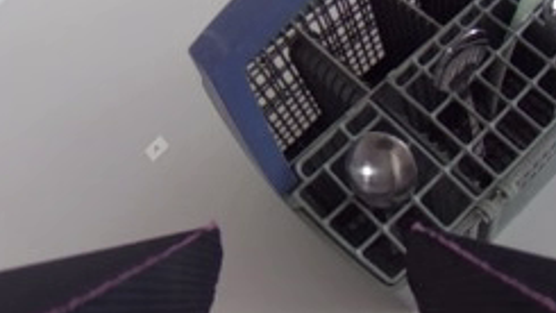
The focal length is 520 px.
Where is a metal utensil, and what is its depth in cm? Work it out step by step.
Position in the image: (377, 159)
Edge pixels: (381, 132), (381, 207)
Size in the image = 207 - 132 = 75 px
Real size: about 3.1 cm
Depth = focal length * real size / size in the image = 520 * 3.1 / 75 = 21.5 cm
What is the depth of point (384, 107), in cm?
23.6
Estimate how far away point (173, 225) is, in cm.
36.5
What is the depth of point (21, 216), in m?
0.41
